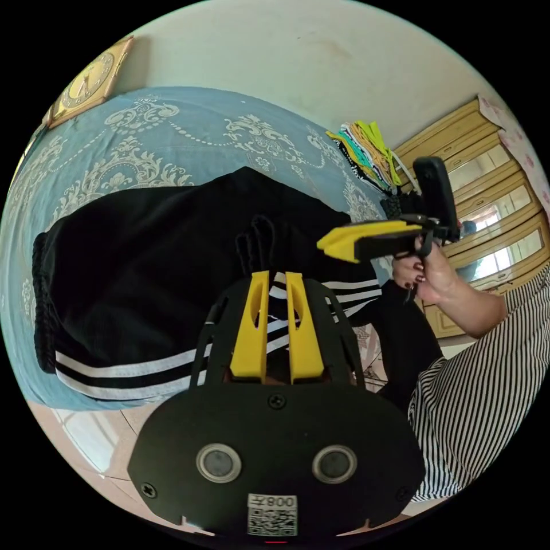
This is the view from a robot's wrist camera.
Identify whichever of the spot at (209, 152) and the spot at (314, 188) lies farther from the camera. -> the spot at (314, 188)
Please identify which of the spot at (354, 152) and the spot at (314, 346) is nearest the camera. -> the spot at (314, 346)
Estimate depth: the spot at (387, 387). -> 0.385 m
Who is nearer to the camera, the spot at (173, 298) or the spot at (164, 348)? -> the spot at (164, 348)
